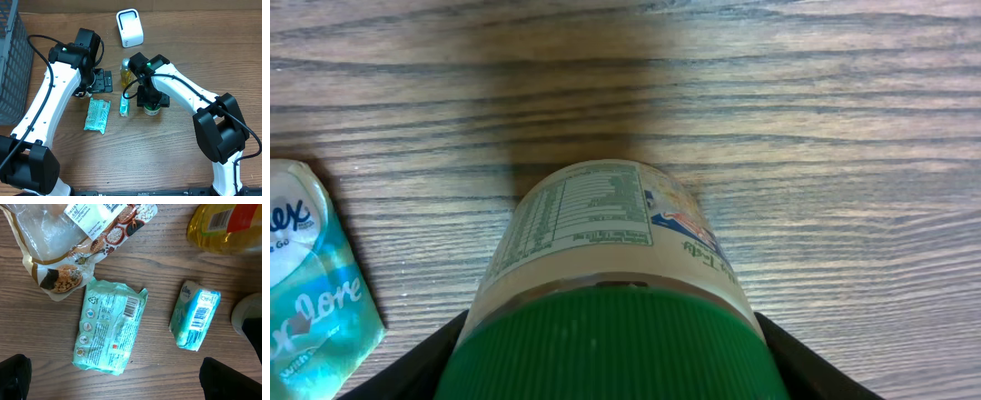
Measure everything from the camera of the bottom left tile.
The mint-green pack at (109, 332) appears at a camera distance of 229 mm.
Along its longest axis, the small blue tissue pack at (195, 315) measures 74 mm.
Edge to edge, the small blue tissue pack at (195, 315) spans 48 mm.
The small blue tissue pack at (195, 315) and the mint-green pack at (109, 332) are 103 mm apart.
